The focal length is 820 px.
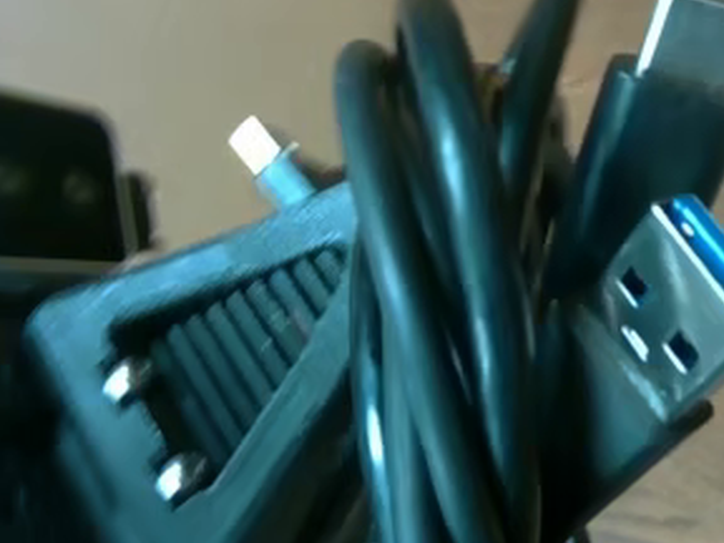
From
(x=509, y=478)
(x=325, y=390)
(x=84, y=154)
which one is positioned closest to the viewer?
(x=509, y=478)

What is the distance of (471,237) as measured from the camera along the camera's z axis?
6.9 cm

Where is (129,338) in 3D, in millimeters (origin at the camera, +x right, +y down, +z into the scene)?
(-42, 12, 160)

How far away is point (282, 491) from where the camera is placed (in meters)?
0.143

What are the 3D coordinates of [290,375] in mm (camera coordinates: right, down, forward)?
(-11, 17, 142)

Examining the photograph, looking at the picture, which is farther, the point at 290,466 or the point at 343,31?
the point at 343,31

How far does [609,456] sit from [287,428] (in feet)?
0.237

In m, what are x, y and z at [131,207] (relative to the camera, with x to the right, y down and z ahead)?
(-0.057, -0.017, 0.220)

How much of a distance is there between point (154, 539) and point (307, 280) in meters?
0.050

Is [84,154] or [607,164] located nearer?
[607,164]

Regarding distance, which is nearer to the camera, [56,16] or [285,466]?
[285,466]

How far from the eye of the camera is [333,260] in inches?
5.85

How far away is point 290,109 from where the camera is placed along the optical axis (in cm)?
100.4

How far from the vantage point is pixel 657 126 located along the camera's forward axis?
0.077 metres

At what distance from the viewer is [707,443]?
46.6cm

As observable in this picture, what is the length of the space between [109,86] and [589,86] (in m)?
0.529

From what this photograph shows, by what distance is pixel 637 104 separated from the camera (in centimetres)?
7.7

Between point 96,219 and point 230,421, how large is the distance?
0.258ft

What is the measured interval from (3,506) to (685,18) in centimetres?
13.9

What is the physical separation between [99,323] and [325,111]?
88.7cm

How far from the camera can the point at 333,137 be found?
1031mm

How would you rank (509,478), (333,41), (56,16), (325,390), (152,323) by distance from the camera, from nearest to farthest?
(509,478) → (325,390) → (152,323) → (56,16) → (333,41)

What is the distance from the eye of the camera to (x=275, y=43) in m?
0.983
